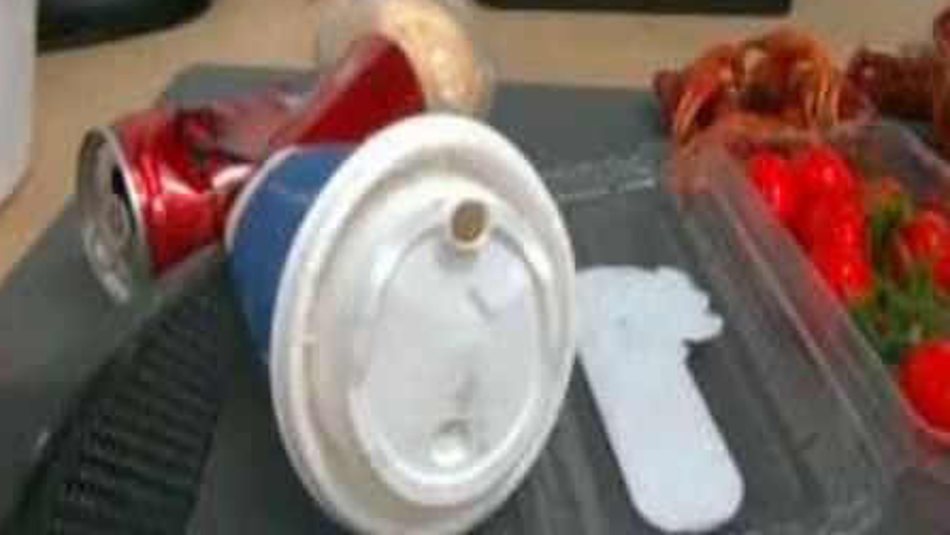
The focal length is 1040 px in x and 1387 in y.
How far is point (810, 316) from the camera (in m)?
0.355
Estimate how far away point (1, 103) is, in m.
0.428
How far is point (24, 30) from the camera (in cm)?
43.4
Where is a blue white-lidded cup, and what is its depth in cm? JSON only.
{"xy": [401, 267], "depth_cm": 27.0}
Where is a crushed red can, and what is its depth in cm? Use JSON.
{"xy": [167, 171], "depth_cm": 36.5}
